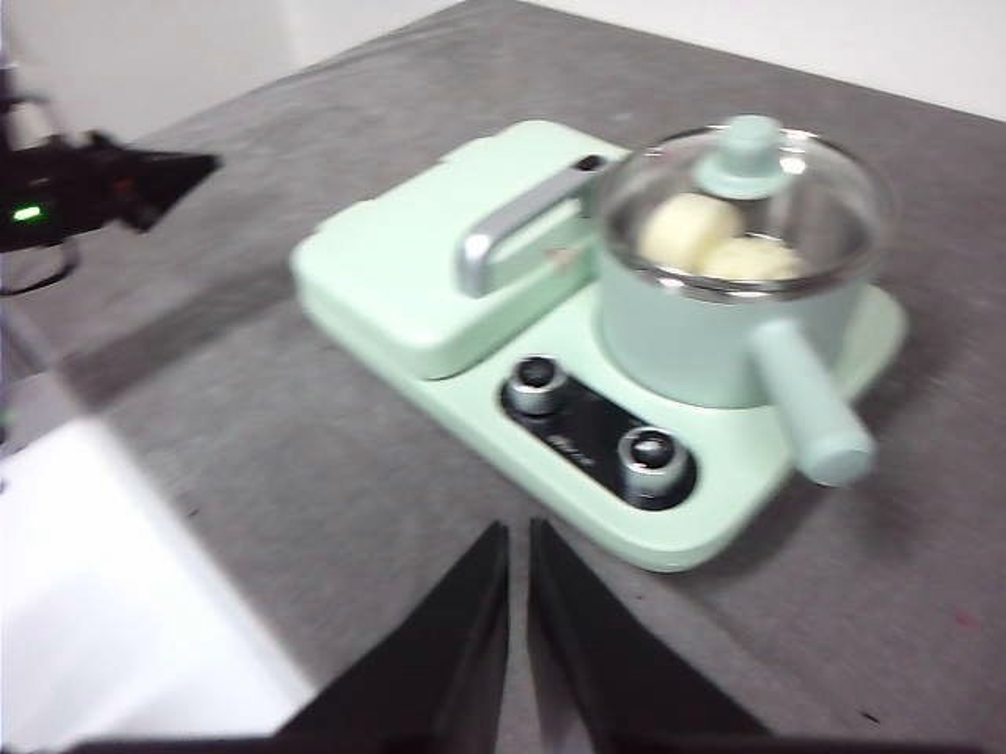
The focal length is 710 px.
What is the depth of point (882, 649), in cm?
35.9
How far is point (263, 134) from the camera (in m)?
0.81
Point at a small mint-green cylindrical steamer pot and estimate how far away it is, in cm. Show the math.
Position in the image: (703, 333)
Endpoints: (727, 408), (749, 116)
Span in the image = √((749 − 727)² + (408 − 116)²) = 293 px
Real span ≈ 15.6 cm
Depth = focal length × real span / span in the image = 710 × 15.6 / 293 = 37.8 cm
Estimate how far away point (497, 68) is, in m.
0.88
